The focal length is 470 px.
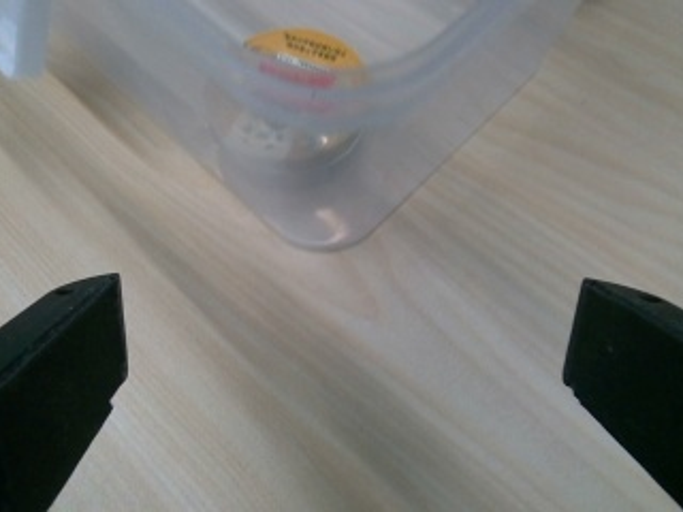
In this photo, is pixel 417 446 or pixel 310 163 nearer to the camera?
pixel 417 446

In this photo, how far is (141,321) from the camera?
18.1 centimetres

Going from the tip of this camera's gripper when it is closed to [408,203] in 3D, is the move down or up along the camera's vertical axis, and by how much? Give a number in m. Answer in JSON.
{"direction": "up", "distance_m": 0.030}

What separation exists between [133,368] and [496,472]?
0.462 ft

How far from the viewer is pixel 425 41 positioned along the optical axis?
24.7cm

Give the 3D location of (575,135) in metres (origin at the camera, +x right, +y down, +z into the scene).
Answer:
(0.110, -0.057, 0.231)

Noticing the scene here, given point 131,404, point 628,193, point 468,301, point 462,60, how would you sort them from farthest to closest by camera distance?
point 462,60 > point 628,193 > point 468,301 > point 131,404

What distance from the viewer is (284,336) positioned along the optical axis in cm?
18.4

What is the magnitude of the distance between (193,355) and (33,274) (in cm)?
7.9

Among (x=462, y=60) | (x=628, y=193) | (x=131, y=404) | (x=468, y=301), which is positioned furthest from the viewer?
(x=462, y=60)

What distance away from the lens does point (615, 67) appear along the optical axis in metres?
0.25

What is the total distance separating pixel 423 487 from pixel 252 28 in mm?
231

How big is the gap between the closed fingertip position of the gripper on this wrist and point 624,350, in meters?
0.06

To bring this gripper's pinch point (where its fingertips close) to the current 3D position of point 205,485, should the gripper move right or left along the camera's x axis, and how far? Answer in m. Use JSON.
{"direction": "left", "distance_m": 0.047}

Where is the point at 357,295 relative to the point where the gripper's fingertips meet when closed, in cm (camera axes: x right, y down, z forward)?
(0.8, 1.0, 8.0)

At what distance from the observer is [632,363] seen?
83 mm

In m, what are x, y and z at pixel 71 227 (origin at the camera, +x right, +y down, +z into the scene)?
(-0.119, -0.013, 0.194)

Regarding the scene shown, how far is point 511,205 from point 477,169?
0.074ft

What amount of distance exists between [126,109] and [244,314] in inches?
4.79

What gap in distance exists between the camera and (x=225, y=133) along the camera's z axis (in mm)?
218

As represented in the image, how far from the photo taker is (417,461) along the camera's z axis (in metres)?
0.17

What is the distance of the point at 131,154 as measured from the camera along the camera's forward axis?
0.21 m

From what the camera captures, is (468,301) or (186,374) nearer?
(186,374)

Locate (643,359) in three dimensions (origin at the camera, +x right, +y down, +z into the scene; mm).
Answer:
(50, 17, 81)

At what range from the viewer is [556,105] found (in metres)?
0.24

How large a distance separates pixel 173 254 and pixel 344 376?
0.287 ft
